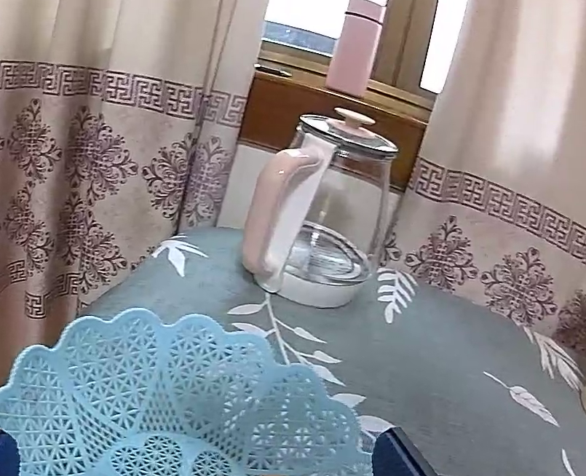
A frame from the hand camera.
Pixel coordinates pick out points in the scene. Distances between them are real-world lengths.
Please give distance of the point at 342,397 from the point at 342,463.

0.106 m

What depth does the camera see the point at 122,135 at?

0.635 m

Which is closest to the camera between the point at 342,397 and the point at 342,463?

the point at 342,463

how about the point at 418,242, is it farther than 0.44 m from the camera

yes

Let me know the depth of the point at 239,132.

0.687 m

